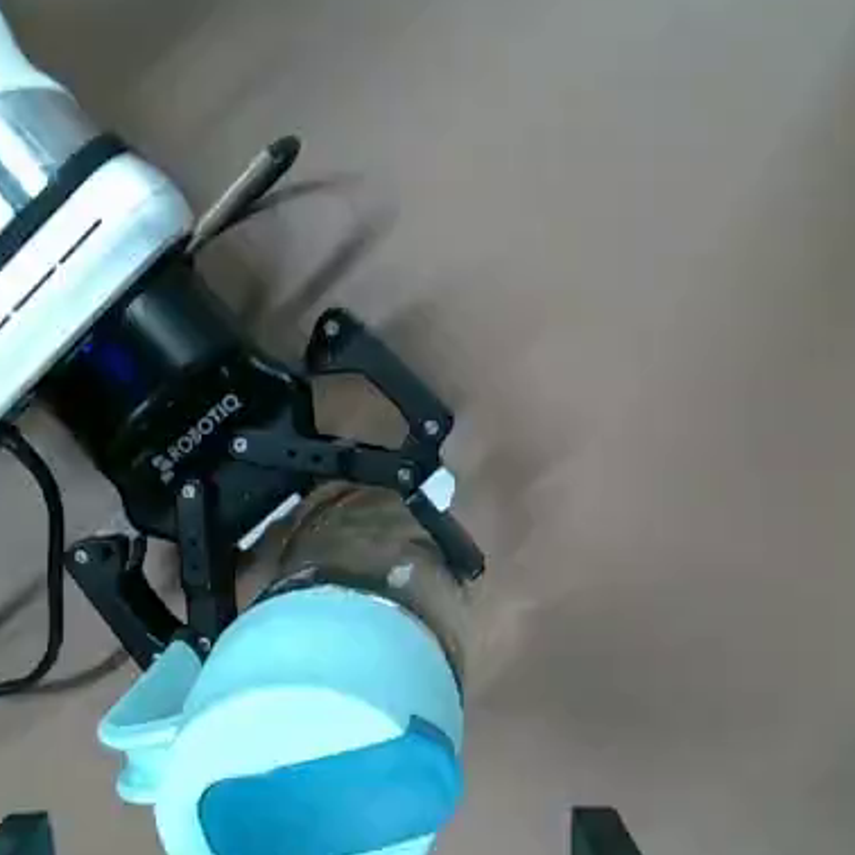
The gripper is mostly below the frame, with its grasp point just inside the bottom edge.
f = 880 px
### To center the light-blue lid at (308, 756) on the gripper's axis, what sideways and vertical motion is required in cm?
Left by 0.3 cm and up by 0.2 cm

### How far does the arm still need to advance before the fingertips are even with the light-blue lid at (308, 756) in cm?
2.2 cm

